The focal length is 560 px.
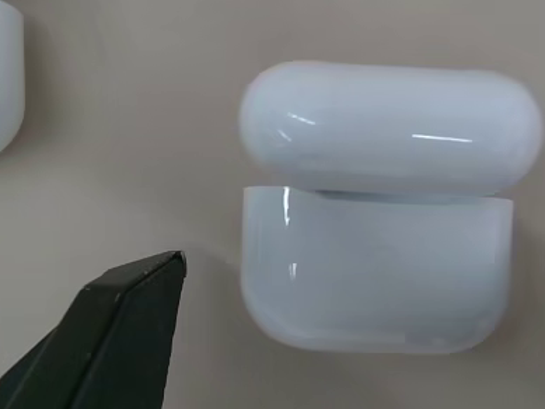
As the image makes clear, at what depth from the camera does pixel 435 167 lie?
83 mm

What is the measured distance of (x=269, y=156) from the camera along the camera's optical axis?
0.086 m

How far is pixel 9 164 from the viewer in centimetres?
11.5

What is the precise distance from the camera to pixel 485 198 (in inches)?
3.66

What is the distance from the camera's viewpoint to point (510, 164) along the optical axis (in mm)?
83

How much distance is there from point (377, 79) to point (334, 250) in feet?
0.094

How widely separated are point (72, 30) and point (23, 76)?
14mm

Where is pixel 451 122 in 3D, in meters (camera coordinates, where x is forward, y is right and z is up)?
(0.081, 0.027, 0.012)

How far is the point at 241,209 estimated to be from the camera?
0.344 feet

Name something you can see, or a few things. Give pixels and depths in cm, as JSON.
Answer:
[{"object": "white case", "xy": [377, 205], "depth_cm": 9.3}]

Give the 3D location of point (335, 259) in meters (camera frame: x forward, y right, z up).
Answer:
(0.093, 0.011, -0.010)

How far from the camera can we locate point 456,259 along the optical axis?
0.092m

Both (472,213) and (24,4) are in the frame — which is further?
(24,4)

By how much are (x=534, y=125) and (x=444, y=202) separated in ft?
0.061

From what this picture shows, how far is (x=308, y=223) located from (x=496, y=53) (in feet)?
0.171

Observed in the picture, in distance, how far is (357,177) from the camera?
0.280 ft

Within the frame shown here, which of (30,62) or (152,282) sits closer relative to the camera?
(152,282)
